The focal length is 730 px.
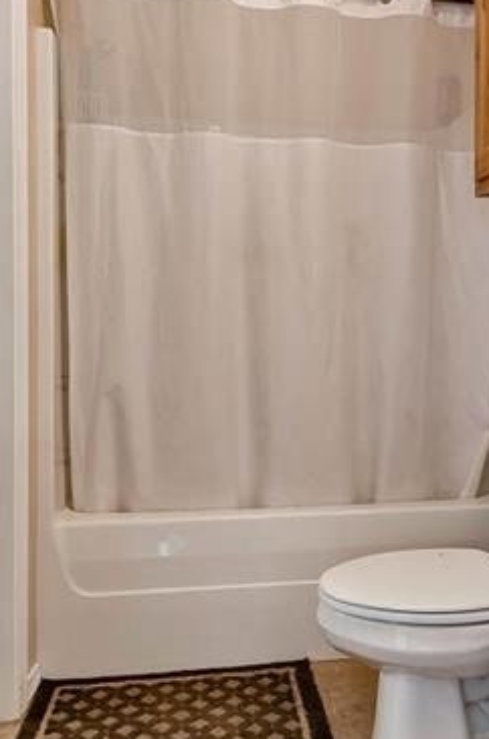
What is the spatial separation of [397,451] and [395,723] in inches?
32.1

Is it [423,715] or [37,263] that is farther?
[37,263]

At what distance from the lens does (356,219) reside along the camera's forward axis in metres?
2.17

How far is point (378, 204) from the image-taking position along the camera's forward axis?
7.10ft

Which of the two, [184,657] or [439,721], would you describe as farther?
[184,657]

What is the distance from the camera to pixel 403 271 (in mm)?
2182

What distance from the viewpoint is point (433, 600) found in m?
1.52

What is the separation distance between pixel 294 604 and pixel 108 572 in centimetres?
52

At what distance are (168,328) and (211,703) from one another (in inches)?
39.2

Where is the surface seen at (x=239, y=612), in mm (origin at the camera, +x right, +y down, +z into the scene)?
(-7, 671, 2112)

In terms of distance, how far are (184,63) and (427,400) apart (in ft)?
4.07

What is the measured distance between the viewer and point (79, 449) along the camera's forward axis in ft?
7.06

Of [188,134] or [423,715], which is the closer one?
[423,715]

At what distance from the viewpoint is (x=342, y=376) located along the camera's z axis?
2.21 m

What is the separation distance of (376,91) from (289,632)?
1601 millimetres

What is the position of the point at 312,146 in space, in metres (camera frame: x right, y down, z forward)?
(0.20, -0.67, 2.11)

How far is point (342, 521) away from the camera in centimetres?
214

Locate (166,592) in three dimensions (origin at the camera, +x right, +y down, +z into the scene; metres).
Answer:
(-0.21, 0.60, 2.09)

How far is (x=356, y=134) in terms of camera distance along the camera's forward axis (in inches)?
84.2

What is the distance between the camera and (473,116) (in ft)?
6.87

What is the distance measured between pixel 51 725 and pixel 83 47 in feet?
5.76
